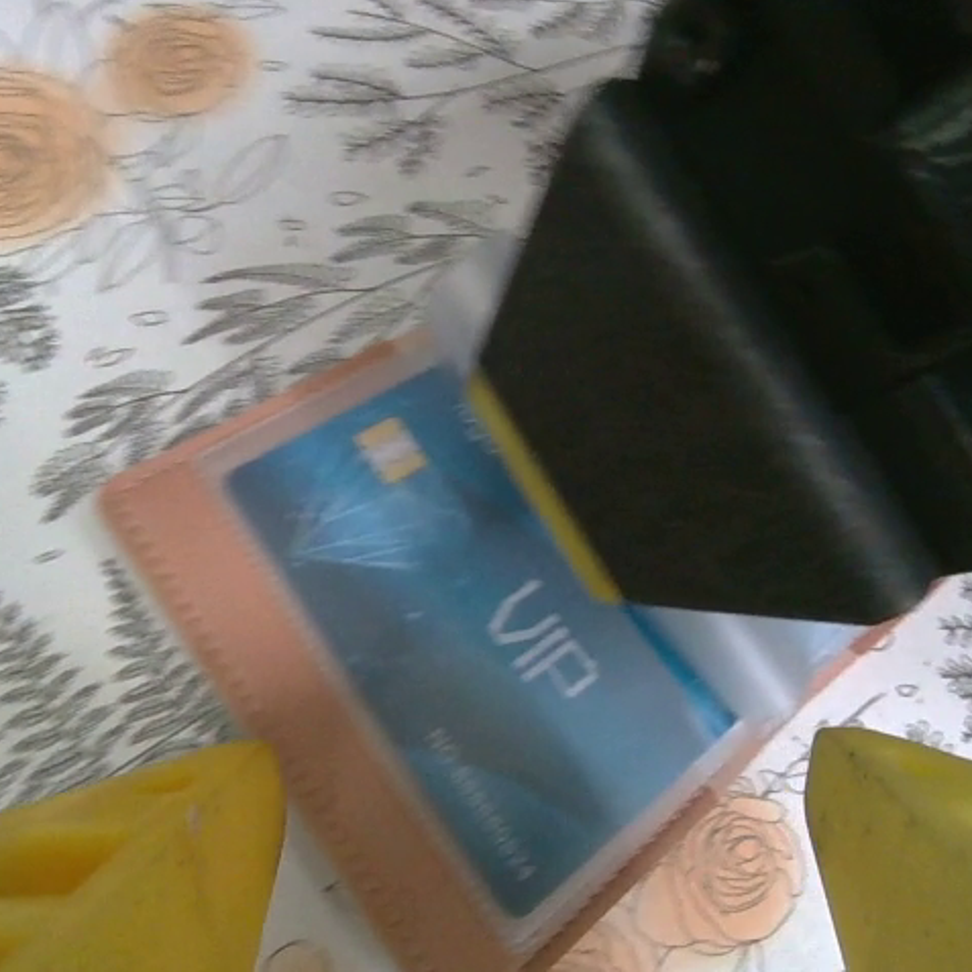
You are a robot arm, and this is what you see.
What's the z-distance of the card holder @ (404, 726) from the camera in millimeters? Just the number.
Answer: 132
How far off is the blue credit card @ (534, 708) from the hand's fingertips in millimeters? Just the number.
Answer: 43
lateral delta fingertips to the card holder @ (404, 726)
Give it in millimeters. Just the number. Count right as positive.
Answer: -23
